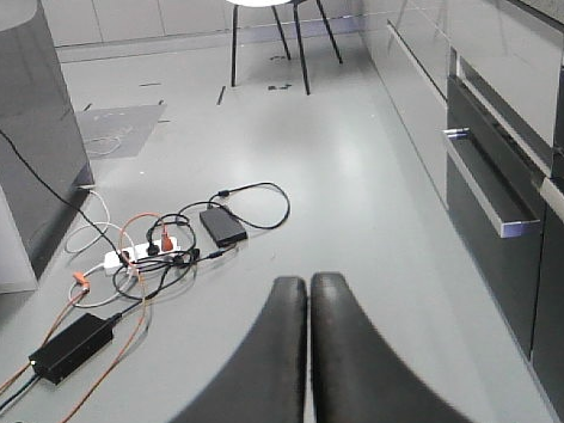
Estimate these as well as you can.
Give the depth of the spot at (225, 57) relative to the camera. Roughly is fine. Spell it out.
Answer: Three hundred fifty-four centimetres.
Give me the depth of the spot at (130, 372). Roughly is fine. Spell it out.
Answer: One hundred thirty-nine centimetres.
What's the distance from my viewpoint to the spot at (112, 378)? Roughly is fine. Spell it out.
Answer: One hundred thirty-nine centimetres.
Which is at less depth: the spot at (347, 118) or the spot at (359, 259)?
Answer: The spot at (359, 259).
